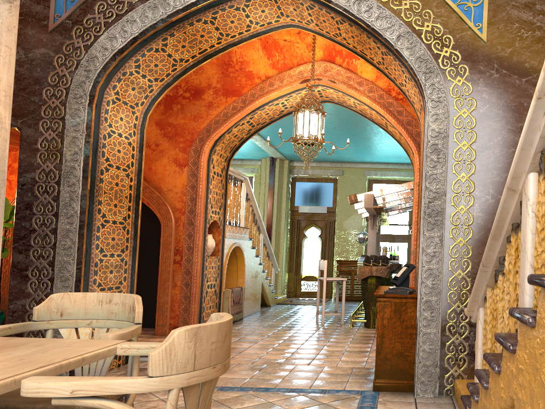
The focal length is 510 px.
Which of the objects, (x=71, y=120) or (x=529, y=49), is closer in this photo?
(x=529, y=49)

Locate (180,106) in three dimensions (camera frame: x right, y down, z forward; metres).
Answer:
(-1.52, -1.66, 9.45)

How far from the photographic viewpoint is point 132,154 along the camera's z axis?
22.8 feet

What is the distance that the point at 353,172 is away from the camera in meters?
16.4

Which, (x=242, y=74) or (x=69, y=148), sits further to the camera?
(x=242, y=74)

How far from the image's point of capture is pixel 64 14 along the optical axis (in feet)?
20.8

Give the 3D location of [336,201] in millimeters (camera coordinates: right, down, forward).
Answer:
(2040, -94, 16578)

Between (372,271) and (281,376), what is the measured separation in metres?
4.08

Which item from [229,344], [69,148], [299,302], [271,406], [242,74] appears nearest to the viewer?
[229,344]

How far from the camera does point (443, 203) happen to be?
5.05m

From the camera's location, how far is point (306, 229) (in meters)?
16.8

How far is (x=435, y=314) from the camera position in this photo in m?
4.95

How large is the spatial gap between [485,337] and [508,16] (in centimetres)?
351

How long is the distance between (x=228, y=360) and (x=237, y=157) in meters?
15.0

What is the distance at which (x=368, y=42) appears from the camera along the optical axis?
19.3 feet

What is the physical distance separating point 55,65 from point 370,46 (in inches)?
135

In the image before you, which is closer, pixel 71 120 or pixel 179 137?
pixel 71 120

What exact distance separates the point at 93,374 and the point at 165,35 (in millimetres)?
4124

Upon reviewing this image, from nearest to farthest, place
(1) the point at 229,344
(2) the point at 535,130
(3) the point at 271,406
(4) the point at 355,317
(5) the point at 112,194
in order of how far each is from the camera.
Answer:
(1) the point at 229,344 < (2) the point at 535,130 < (3) the point at 271,406 < (5) the point at 112,194 < (4) the point at 355,317

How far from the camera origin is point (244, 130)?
9834 millimetres

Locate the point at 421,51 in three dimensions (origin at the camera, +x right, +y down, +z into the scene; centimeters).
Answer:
(152, -162, 525)

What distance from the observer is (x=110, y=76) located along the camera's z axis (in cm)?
626

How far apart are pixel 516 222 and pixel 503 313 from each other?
0.71 metres
